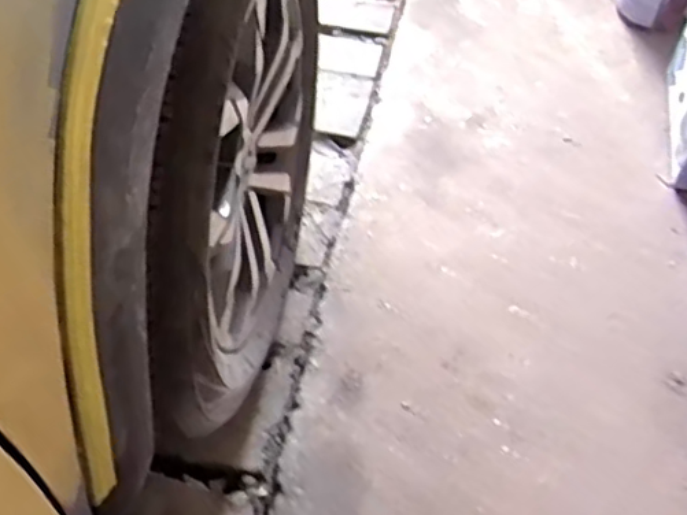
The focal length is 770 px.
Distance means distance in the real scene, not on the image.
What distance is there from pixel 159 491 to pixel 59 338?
74.4 cm

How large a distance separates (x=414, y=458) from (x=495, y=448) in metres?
0.125

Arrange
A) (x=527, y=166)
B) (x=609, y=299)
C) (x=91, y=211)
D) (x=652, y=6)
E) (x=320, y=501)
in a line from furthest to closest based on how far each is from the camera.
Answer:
(x=652, y=6)
(x=527, y=166)
(x=609, y=299)
(x=320, y=501)
(x=91, y=211)

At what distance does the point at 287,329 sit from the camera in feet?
4.416

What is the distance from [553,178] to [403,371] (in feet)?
1.631

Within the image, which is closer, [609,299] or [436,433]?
[436,433]

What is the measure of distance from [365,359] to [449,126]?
1.760ft

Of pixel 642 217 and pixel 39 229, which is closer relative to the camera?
pixel 39 229

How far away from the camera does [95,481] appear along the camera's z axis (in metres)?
0.627

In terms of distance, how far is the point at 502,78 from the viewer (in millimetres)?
1594

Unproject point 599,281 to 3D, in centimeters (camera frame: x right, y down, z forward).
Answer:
(45.2, 4.2, 133.5)

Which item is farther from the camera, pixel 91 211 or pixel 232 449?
pixel 232 449

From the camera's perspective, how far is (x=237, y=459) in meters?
1.229

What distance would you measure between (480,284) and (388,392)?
257 mm

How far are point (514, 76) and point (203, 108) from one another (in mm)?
1033

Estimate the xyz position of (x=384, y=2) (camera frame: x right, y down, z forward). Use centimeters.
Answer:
(9.4, -58.1, 173.3)

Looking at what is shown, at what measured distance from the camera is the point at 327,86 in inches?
62.08

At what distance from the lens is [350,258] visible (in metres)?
1.326

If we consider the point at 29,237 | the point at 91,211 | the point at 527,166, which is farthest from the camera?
the point at 527,166

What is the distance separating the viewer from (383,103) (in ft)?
5.078

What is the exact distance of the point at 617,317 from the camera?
129.7cm

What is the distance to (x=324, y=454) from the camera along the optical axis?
1172 millimetres

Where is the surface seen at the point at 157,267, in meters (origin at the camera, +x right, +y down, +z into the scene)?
(-0.171, 0.009, 0.721)
